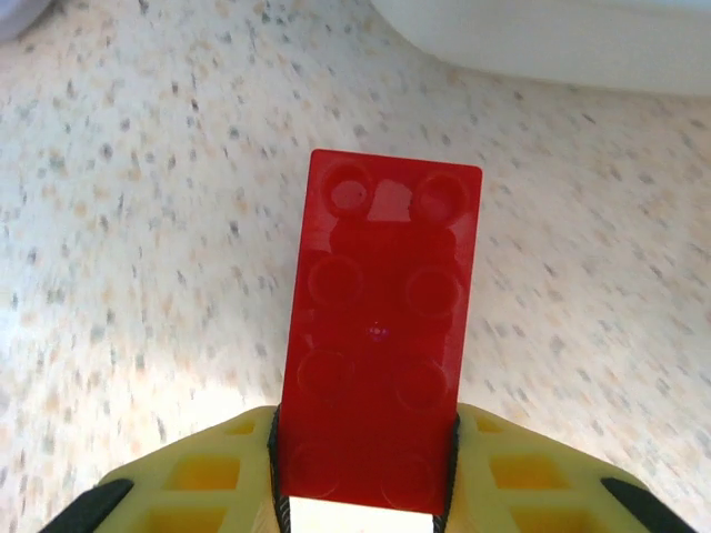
- true distance the spot at pixel [167, 154] to the spot at pixel [306, 119]: 0.040 m
- the spot at pixel [167, 154] camera depth: 0.121 m
- closer one (the spot at pixel [120, 119], the spot at pixel [428, 340]): The spot at pixel [428, 340]
